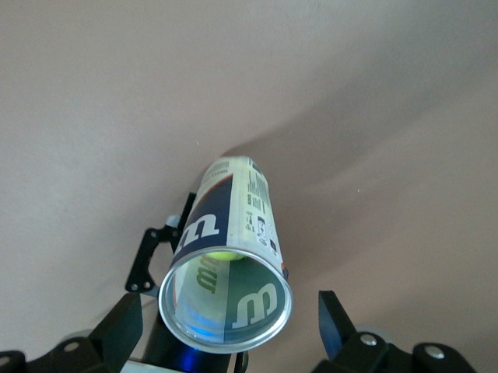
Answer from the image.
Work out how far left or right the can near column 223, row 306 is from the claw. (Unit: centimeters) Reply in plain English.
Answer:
The lateral move that lines the hand up with the can is 0.8 centimetres left.
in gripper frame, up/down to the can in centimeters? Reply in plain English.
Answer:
From the hand camera's perspective, the can is offset from the gripper centerline by 3.0 centimetres down.
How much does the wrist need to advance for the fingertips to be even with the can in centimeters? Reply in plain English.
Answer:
To be level with the can, the gripper must still advance 4.5 centimetres.
